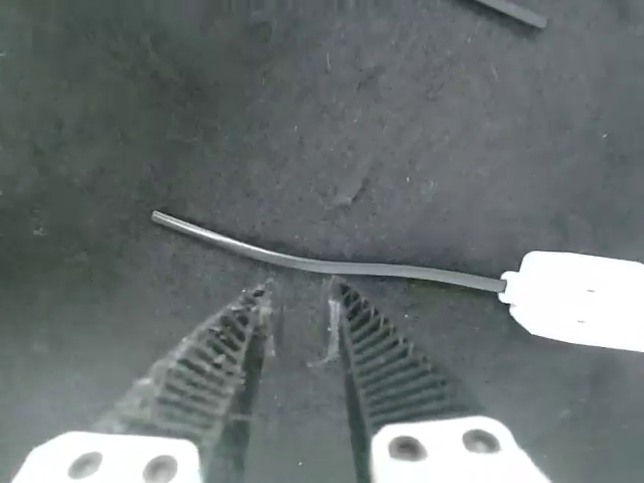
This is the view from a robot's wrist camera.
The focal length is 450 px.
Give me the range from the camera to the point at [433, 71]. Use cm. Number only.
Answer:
15.9
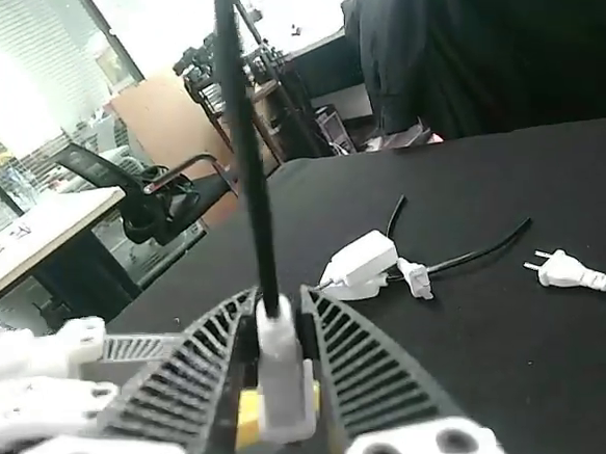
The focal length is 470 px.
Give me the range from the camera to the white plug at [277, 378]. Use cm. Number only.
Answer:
12.2
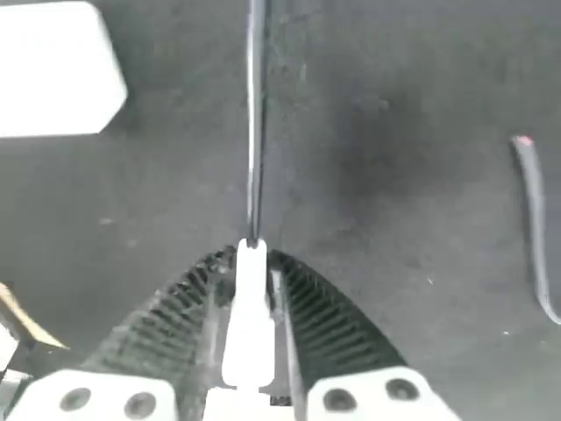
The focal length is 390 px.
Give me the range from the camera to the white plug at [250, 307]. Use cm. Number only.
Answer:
12.1
